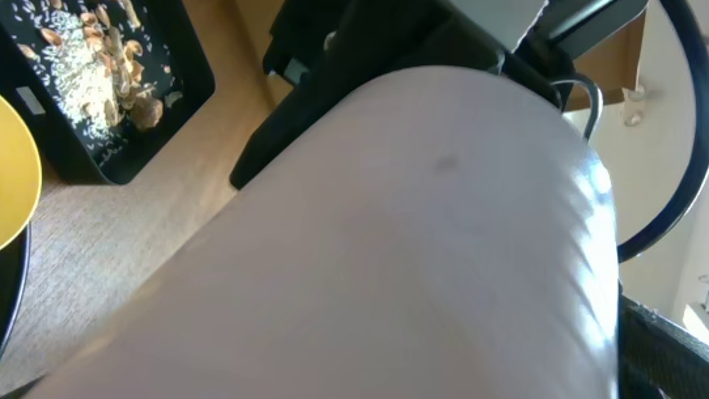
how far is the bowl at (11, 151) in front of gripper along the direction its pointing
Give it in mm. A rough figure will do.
Approximately 189 millimeters
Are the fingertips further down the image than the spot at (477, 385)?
No
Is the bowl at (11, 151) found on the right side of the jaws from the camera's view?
No
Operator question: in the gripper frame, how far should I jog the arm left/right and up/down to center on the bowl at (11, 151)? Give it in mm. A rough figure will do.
266 millimeters to the left, 45 millimeters down
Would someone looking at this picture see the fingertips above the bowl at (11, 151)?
No
